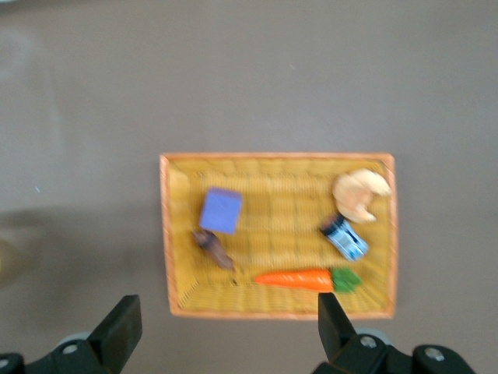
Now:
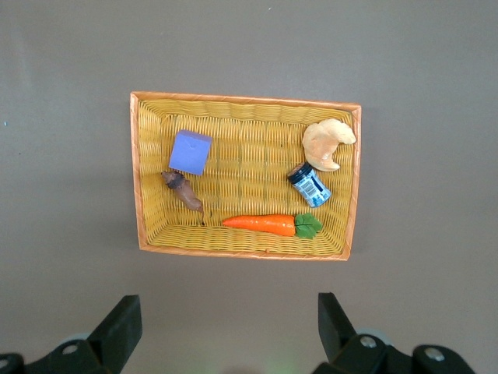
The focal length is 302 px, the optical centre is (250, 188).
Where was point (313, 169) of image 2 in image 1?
[346, 220]
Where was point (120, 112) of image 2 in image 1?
[148, 172]
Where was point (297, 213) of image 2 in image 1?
[333, 267]
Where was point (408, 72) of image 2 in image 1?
[435, 117]
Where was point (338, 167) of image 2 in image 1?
[372, 217]
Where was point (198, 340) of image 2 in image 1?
out of view
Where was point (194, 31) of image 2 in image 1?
[220, 91]
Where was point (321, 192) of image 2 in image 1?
[357, 243]
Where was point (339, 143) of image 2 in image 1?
[372, 194]
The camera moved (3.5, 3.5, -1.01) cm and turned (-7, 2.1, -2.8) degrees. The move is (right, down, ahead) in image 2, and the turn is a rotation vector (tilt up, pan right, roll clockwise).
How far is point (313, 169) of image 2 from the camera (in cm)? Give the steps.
In image 1: (346, 220)
Lens distortion: small
Corrected for the turn = (346, 220) rotated by (7, -2.1, 2.8) degrees = (333, 187)
Parallax in x = 333 - 313 = 20 px
Pixels from centre = 333 - 250 = 83 px
Depth = (focal length * move right - pixels from centre * move ahead) / parallax = (302 * 3.5 - 83 * (-1.01)) / 20 = (1057 - (-83.83)) / 20 = 1140.83 / 20 = 57.0 cm
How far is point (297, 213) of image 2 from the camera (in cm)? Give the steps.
In image 1: (333, 267)
Lens distortion: small
Corrected for the turn = (333, 267) rotated by (7, -2.1, 2.8) degrees = (316, 232)
Parallax in x = 316 - 297 = 19 px
Pixels from centre = 316 - 250 = 66 px
Depth = (focal length * move right - pixels from centre * move ahead) / parallax = (302 * 3.5 - 66 * (-1.01)) / 19 = (1057 - (-66.66)) / 19 = 1123.66 / 19 = 59.1 cm
